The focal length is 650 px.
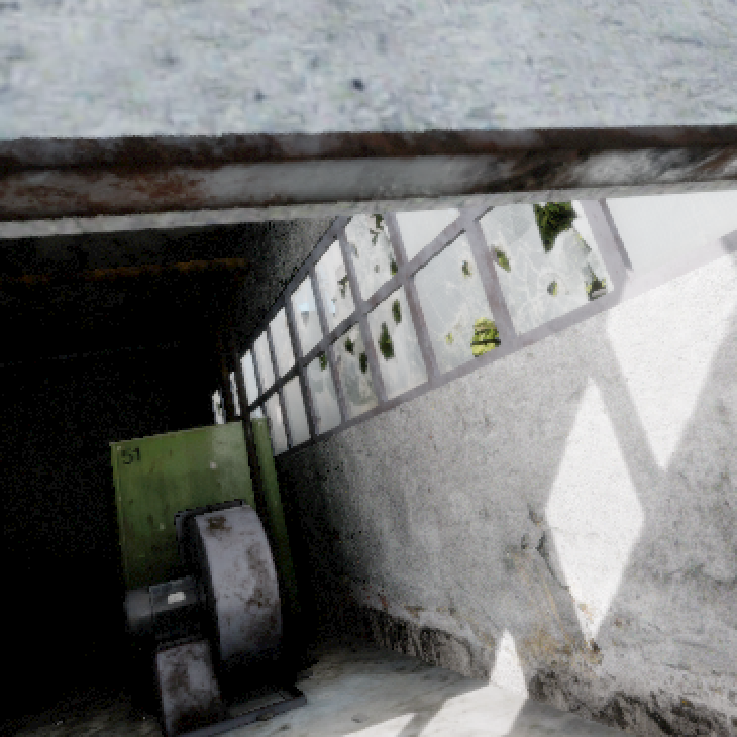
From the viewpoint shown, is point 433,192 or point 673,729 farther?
point 673,729

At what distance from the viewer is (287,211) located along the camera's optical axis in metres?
0.78

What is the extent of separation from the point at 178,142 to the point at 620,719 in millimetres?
5454

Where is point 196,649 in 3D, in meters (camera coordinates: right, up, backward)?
(-1.81, -2.80, -7.00)

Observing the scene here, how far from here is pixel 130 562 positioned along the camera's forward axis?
7.83 metres

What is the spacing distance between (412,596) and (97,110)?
304 inches

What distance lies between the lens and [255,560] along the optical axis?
697cm

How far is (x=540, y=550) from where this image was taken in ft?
18.1

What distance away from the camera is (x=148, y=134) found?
54cm

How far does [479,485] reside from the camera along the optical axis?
6.12 metres

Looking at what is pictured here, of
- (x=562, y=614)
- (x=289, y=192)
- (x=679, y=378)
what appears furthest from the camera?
(x=562, y=614)

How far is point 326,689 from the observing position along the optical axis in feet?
24.2

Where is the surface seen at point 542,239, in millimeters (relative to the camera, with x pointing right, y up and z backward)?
(2381, 1868, -9208)

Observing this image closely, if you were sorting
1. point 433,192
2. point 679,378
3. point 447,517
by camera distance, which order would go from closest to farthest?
point 433,192 < point 679,378 < point 447,517

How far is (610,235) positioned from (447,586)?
410cm

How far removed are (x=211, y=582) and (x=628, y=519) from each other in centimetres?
408

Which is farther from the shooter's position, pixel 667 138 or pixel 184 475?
pixel 184 475

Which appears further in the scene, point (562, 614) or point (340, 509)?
point (340, 509)

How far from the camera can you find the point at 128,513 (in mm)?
7924

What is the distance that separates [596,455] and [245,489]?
502 cm

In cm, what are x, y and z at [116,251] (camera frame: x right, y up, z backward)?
(-481, 223, -1158)

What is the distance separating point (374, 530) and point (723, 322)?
556 centimetres

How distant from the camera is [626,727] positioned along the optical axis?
501 cm
